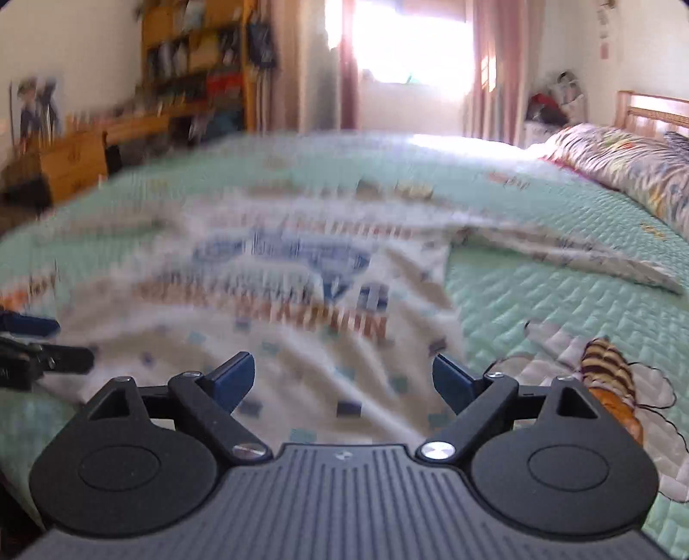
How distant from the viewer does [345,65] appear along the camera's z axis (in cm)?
203.3

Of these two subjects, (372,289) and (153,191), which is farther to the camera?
(153,191)

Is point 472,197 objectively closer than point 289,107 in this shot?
Yes

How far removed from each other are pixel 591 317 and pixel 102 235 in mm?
651

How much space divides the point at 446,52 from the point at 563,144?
1907 mm

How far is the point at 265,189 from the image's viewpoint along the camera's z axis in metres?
0.533

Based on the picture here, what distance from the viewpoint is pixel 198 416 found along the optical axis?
2.58 inches

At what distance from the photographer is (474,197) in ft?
1.786

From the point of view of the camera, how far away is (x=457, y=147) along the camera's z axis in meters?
1.230

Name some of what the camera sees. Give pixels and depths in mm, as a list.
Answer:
- bed (538,301): 256 mm
- printed shirt (327,301): 249 mm

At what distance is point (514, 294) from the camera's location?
0.268 metres

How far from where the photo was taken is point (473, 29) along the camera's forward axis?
5.678 feet

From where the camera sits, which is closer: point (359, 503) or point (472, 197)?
point (359, 503)

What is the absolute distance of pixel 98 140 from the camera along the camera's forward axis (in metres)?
1.185

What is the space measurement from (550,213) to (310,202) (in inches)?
17.09

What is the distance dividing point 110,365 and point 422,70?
2930 millimetres

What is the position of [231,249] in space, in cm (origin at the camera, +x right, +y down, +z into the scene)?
(-12.3, -3.4, 33.2)

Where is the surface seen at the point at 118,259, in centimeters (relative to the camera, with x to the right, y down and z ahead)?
(-28.2, -2.7, 32.7)
